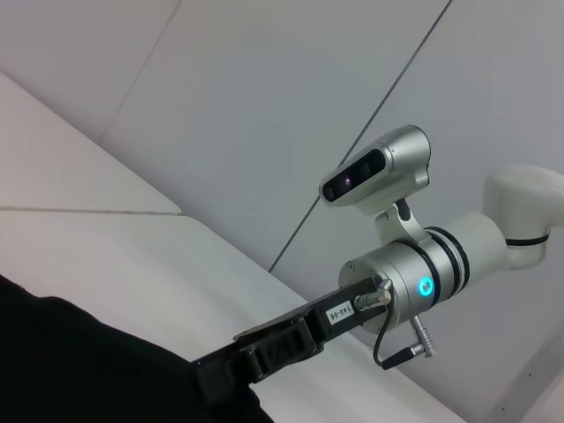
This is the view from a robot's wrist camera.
Query: How far into the scene is the spot at x=226, y=324, counting from the camera (centimeters)? Reply in plain English.
Result: 58.1 cm, roughly.
Query: How far into the scene is the shirt @ x=89, y=371, counting from the camera (centimeters)? Reply in plain English.
Result: 34.6 cm, roughly.
Query: How far into the scene is the spot at x=85, y=386, counting from the camera (centimeters)? Reply in plain English.
Result: 33.4 cm, roughly.
Query: How far into the scene is the spot at x=278, y=75, counting from the camera (centimeters)? Reply in plain English.
Result: 88.1 cm, roughly.
